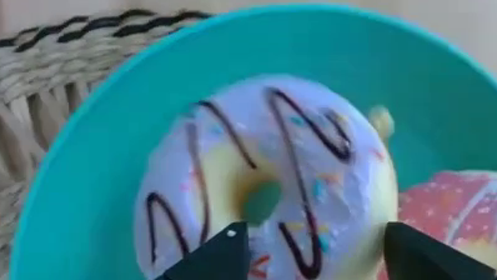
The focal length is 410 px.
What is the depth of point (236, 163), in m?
0.123
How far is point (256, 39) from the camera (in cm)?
14.7
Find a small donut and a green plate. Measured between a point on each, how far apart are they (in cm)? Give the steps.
Small donut: at (276, 131), depth ≈ 11.7 cm
Green plate: at (342, 46), depth ≈ 15.2 cm
Difference across the image ≈ 4.3 cm
Depth difference = 15.2 − 11.7 = 3.5 cm
Straight-line distance = √(difference across the image² + depth difference²) = √(4.3² + 3.5²) = 5.5 cm
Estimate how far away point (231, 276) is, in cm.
8.1
